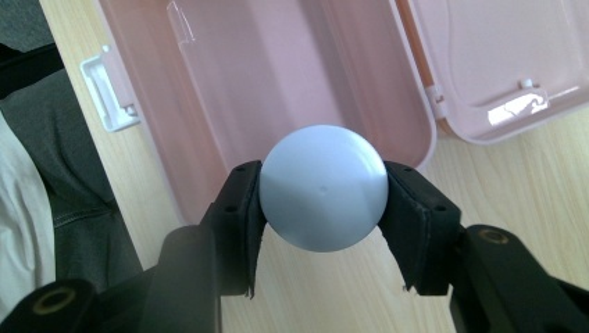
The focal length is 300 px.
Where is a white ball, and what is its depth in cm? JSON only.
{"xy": [324, 183], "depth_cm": 8.8}
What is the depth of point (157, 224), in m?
0.307
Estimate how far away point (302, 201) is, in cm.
8.9
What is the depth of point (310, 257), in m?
0.311
